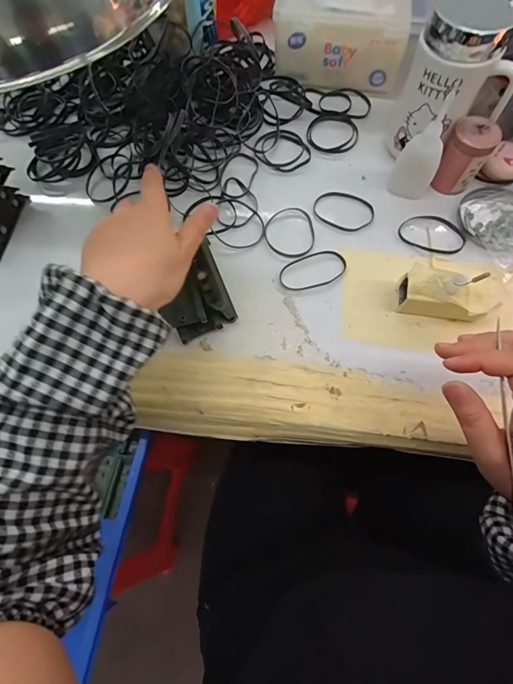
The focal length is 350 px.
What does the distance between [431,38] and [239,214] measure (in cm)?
23.4

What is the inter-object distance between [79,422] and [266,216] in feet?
0.953

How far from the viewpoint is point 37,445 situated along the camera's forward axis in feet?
0.672

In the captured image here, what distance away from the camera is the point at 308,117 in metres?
0.449

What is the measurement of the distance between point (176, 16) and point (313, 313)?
406mm

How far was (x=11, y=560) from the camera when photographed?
205 millimetres

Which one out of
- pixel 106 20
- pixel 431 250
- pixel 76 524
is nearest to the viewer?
pixel 76 524

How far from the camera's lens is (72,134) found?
44.0 centimetres

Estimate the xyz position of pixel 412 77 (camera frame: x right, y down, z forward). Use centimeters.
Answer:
(16.1, -27.3, 35.6)

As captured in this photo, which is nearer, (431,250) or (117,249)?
(117,249)

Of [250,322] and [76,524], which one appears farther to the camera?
[250,322]

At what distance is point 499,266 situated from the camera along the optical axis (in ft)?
1.180

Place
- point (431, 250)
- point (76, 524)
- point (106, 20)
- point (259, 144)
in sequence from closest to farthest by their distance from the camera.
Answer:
point (76, 524), point (106, 20), point (431, 250), point (259, 144)

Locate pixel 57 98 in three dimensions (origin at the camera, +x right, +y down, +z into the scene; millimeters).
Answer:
(-261, -320, 455)

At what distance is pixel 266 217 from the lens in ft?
1.298

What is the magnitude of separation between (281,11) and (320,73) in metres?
0.079

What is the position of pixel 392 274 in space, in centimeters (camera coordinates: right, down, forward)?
(14.5, -7.2, 36.8)

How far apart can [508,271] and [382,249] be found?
0.128 meters

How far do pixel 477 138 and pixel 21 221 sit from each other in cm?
51.3

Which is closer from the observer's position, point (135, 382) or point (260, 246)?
point (135, 382)

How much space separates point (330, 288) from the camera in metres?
0.365

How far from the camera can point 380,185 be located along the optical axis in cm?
41.1

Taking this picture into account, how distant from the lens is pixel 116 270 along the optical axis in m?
0.239
